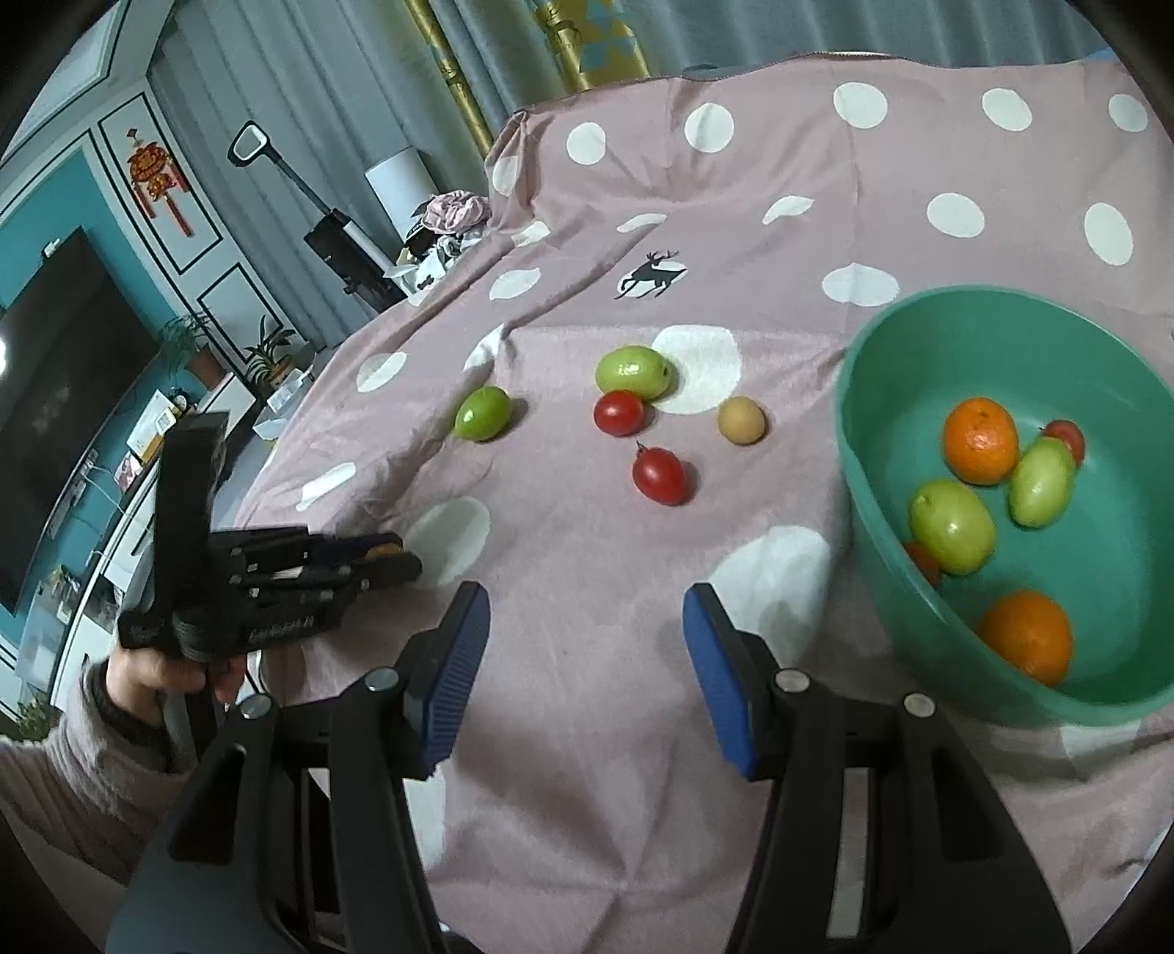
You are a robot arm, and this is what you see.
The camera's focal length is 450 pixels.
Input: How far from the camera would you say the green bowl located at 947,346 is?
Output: About 0.168 m.
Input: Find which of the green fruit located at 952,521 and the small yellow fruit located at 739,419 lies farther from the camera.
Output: The small yellow fruit.
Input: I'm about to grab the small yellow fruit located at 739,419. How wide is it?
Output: About 0.028 m.
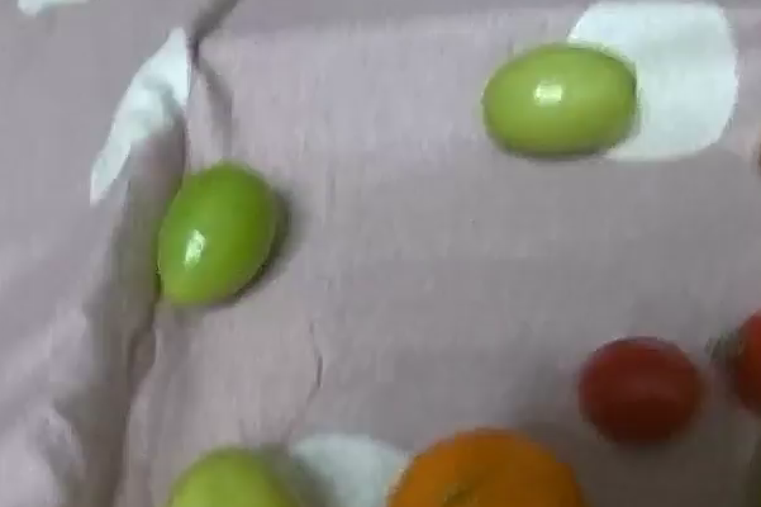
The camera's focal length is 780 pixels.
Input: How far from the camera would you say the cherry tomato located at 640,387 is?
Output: About 0.187 m.
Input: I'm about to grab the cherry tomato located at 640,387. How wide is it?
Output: About 0.031 m.
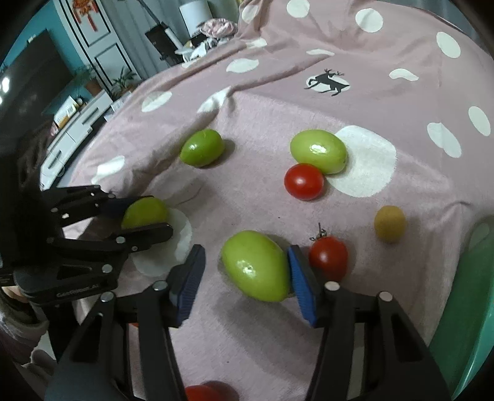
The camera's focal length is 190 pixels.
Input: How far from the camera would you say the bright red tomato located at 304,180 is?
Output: About 0.136 m.
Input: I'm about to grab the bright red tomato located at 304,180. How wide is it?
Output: About 0.031 m.
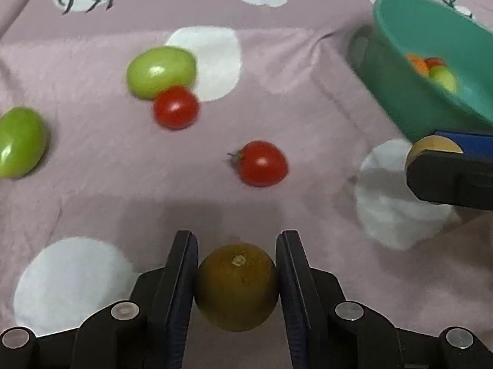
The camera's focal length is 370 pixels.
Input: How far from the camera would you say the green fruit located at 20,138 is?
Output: About 0.183 m.
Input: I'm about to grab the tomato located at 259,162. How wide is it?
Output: About 0.029 m.
